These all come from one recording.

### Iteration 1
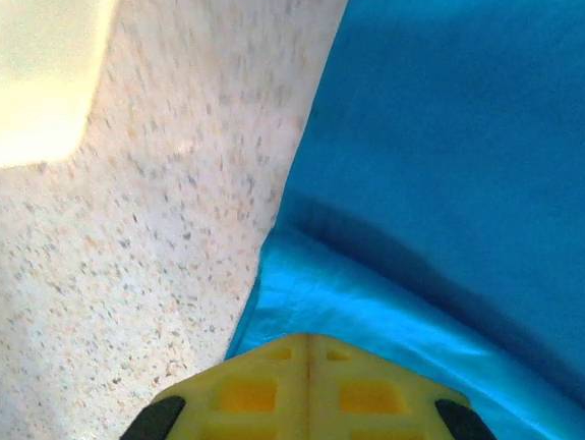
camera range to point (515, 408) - 143 mm
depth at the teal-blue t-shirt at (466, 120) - 134 mm
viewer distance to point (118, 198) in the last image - 190 mm

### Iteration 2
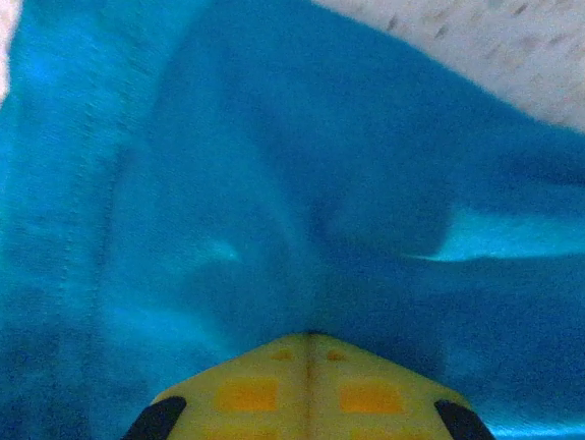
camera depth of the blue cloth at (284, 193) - 89 mm
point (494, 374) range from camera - 83 mm
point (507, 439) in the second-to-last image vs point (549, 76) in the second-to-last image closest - point (549, 76) in the second-to-last image

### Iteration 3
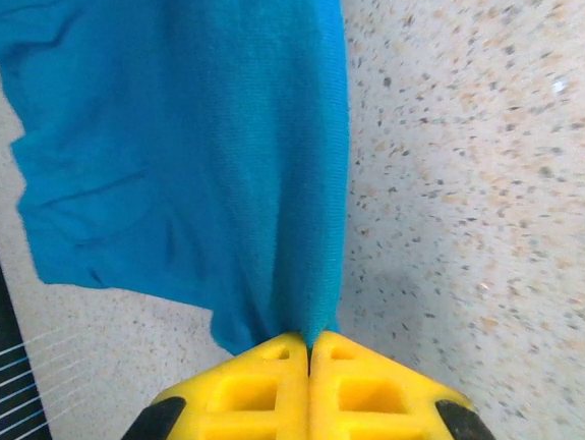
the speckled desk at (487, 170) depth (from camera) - 148 mm
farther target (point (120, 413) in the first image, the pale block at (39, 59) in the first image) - point (120, 413) in the first image
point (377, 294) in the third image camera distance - 189 mm
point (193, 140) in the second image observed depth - 92 mm
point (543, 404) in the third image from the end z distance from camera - 140 mm
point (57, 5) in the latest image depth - 262 mm
